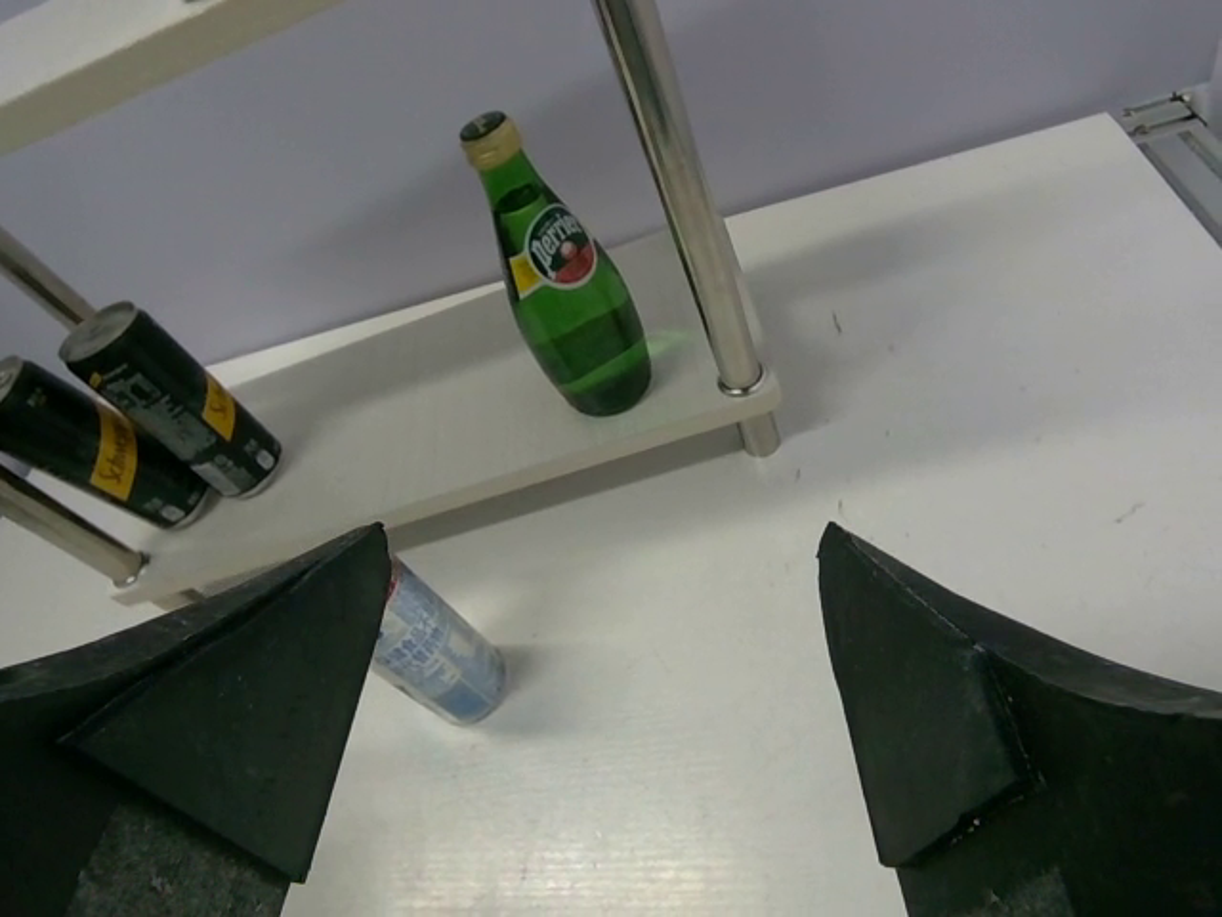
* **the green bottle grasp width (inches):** 2.2
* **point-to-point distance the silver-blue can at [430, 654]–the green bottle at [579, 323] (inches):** 7.7
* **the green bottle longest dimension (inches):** 7.3
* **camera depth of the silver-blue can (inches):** 15.4
